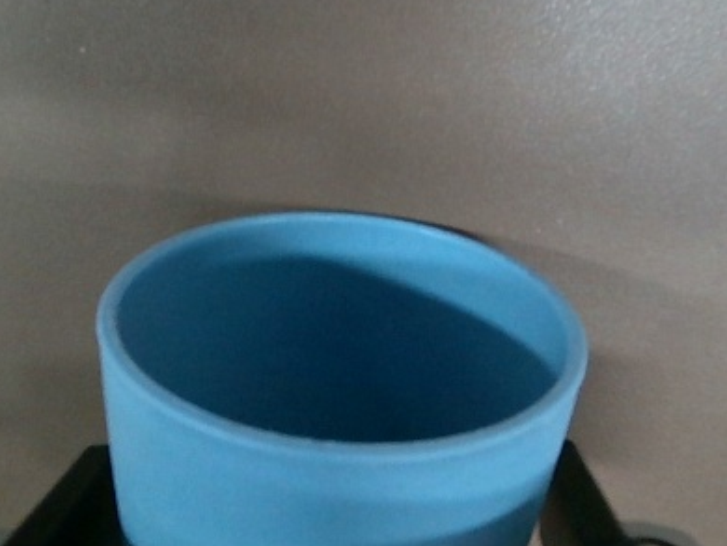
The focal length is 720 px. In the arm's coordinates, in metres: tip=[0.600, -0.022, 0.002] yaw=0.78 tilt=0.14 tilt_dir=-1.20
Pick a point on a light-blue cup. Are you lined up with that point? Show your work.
Light-blue cup: at (342, 390)
Spot straight below the gripper: (333, 457)
Error right in the image ≈ 0.002 m
Error up in the image ≈ 0.018 m
Image right, in the arm's axes = (cos(yaw), sin(yaw)) = (cos(0.78), sin(0.78)) = (0.711, 0.703)
Image up, in the arm's axes = (-sin(yaw), cos(yaw)) = (-0.703, 0.711)
Move = error right × image right + error up × image up = 0.002 × (0.711, 0.703) + 0.018 × (-0.703, 0.711) = (-0.011, 0.014) m
New position = tip + move = (0.600, -0.022) + (-0.011, 0.014) = (0.589, -0.008) m
Length of the move = √((-0.011)² + 0.014²) = 0.018 m
Lined up (within 0.02 m)? 0.018 < 0.02, so yes
